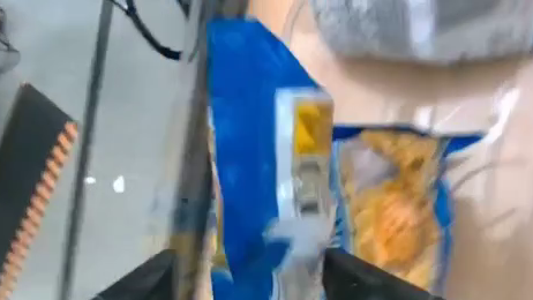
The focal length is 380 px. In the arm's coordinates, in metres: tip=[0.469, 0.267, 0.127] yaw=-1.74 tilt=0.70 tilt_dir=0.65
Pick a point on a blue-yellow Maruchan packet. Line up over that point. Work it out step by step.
Blue-yellow Maruchan packet: at (262, 226)
Going straight down, the gripper lands at: (253, 271)
Offset right in the image ≈ 0.010 m
Offset up in the image ≈ 0.012 m
Image right, in the arm's axes = (cos(yaw), sin(yaw)) = (cos(-1.74), sin(-1.74)) = (-0.168, -0.986)
Image up, in the arm's axes = (-sin(yaw), cos(yaw)) = (0.986, -0.168)
Move = offset right · image right + offset up · image up = 0.010 · (-0.168, -0.986) + 0.012 · (0.986, -0.168) = (0.010, -0.012) m
New position = tip + move = (0.469, 0.267) + (0.010, -0.012) = (0.479, 0.255) m
Distance to move = √(0.010² + (-0.012)²) = 0.016 m
Lined up before the move (within 0.02 m)? 0.016 < 0.02, so yes
